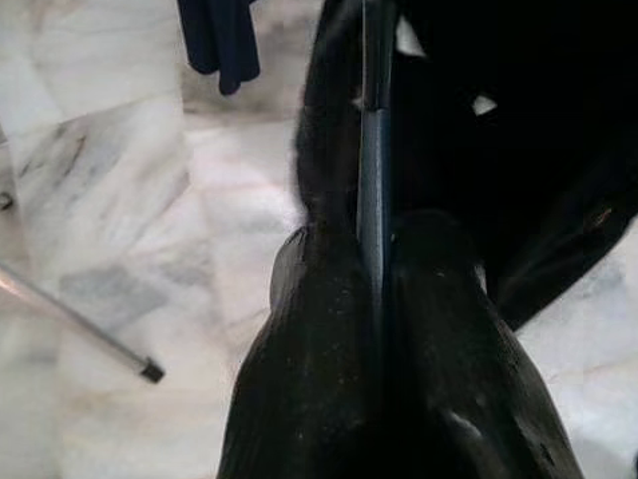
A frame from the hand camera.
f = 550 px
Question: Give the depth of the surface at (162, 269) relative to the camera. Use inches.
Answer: around 34.4in

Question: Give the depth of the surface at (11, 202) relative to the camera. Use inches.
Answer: around 37.6in

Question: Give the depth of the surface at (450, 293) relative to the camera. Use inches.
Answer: around 2.6in

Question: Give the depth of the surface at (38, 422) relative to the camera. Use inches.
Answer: around 32.8in

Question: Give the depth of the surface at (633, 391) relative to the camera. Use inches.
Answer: around 28.2in

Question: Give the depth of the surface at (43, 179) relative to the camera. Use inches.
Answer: around 37.8in

